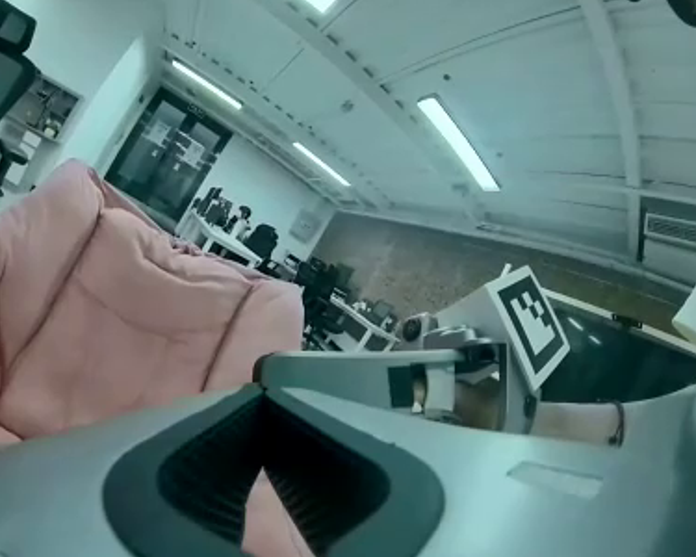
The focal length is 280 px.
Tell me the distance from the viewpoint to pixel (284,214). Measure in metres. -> approximately 5.08 m
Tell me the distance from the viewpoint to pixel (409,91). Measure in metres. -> approximately 2.56 m
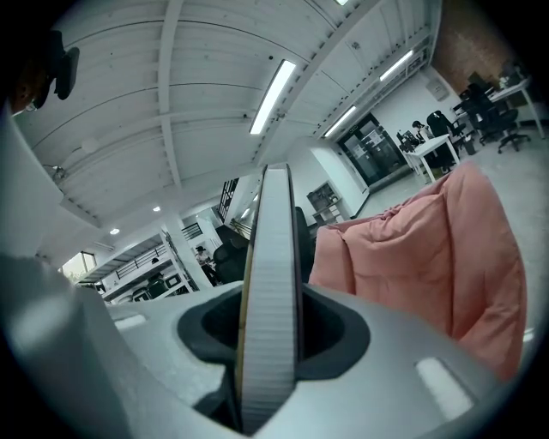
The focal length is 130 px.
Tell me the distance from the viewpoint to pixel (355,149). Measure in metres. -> approximately 4.24 m
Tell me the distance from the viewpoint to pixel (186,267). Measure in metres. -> approximately 1.99 m
